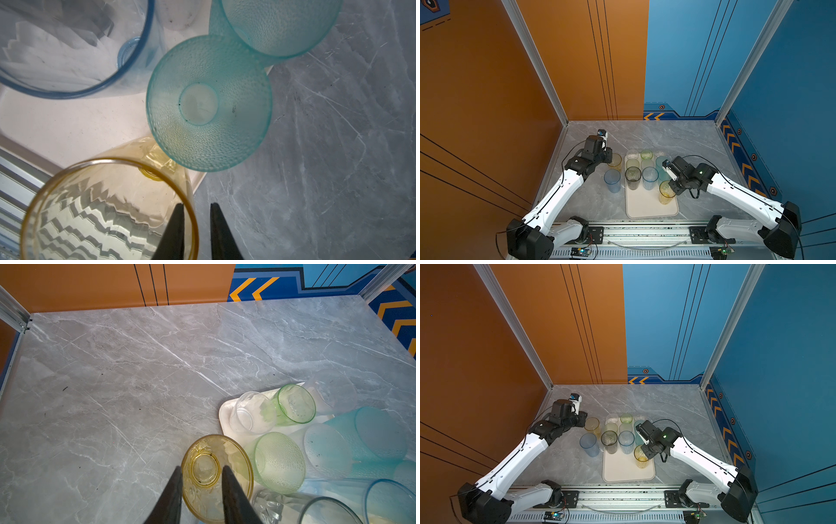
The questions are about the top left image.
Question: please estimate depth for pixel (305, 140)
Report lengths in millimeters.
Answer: 240 millimeters

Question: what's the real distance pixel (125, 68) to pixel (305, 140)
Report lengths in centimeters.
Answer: 25.3 centimeters

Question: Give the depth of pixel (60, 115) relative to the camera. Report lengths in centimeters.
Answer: 18.7 centimeters

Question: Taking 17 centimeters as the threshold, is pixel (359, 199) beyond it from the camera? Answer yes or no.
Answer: yes

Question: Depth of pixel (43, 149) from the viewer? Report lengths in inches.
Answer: 7.5 inches

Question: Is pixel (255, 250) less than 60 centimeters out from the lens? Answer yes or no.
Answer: yes

